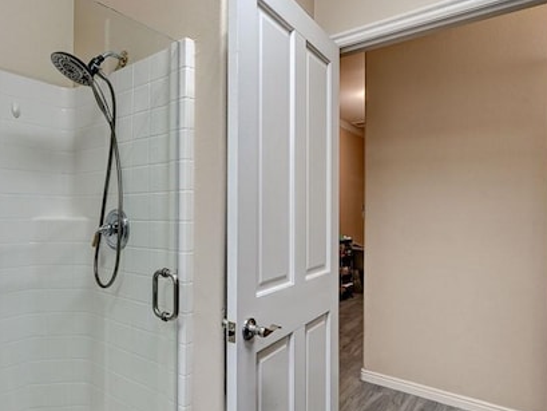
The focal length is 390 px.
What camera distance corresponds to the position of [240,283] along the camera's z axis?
3.56 ft

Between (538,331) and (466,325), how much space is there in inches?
14.5

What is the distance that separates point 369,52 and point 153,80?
2.12m

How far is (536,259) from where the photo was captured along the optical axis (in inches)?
96.0

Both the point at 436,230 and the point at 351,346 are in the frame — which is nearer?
the point at 436,230

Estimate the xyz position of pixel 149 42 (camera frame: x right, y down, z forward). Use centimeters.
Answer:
(-47, -60, 141)

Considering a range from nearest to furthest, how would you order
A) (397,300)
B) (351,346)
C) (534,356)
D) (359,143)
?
(534,356) < (397,300) < (351,346) < (359,143)

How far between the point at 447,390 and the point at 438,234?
1.02m

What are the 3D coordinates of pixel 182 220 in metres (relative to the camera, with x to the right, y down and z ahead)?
(-0.32, 0.05, 1.31)

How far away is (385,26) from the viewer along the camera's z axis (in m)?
1.70

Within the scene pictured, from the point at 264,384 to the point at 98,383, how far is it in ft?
2.79

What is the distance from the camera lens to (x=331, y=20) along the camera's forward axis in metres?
1.82

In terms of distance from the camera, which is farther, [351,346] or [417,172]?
[351,346]

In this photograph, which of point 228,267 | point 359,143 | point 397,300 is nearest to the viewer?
point 228,267

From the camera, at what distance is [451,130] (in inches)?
108

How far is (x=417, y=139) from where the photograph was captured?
284 centimetres

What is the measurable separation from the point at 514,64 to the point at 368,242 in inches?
56.1

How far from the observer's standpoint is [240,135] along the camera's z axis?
1.09m

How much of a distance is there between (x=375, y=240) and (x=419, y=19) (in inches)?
65.6

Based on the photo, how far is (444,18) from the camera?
1.60m

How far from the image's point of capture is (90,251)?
1.62 meters

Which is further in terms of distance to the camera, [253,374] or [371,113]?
[371,113]

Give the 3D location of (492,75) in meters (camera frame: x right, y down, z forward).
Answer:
(1.36, -0.81, 2.63)
